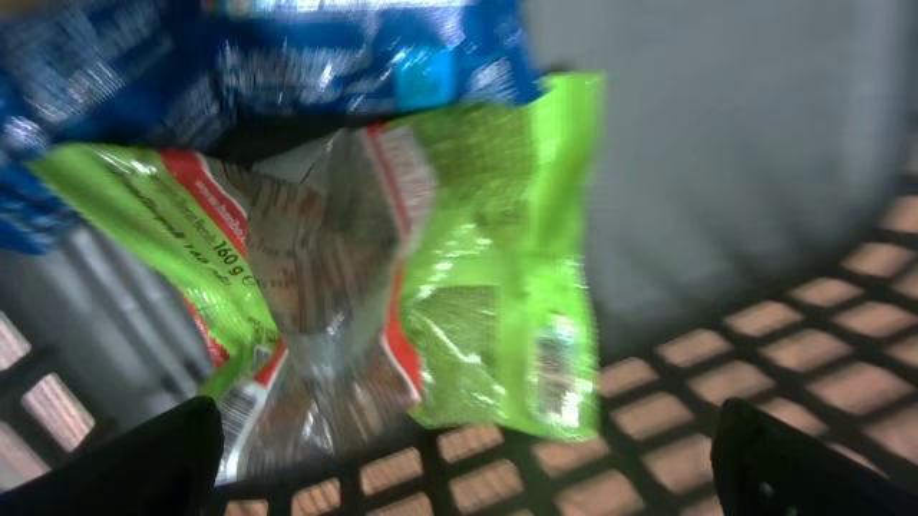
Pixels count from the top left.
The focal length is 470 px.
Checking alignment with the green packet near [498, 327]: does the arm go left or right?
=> right
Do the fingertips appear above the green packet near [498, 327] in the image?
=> no
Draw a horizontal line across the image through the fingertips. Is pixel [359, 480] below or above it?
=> below
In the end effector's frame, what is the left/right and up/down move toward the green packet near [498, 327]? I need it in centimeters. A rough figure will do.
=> right 2 cm; down 3 cm
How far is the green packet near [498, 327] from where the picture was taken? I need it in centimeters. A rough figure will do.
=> 18 cm
